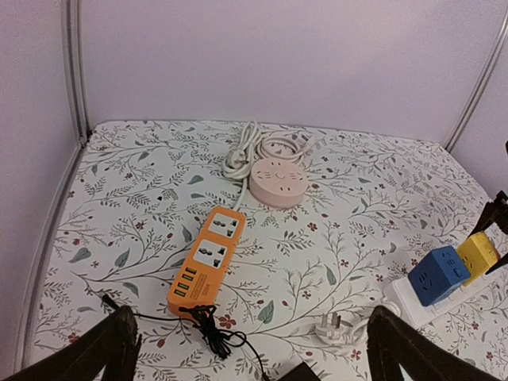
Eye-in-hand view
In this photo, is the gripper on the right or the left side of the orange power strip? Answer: Right
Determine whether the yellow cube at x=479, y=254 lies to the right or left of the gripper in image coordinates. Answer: Right
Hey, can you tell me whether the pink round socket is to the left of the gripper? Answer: Nope
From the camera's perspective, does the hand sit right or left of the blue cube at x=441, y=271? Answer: Left
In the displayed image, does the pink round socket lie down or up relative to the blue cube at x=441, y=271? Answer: Up
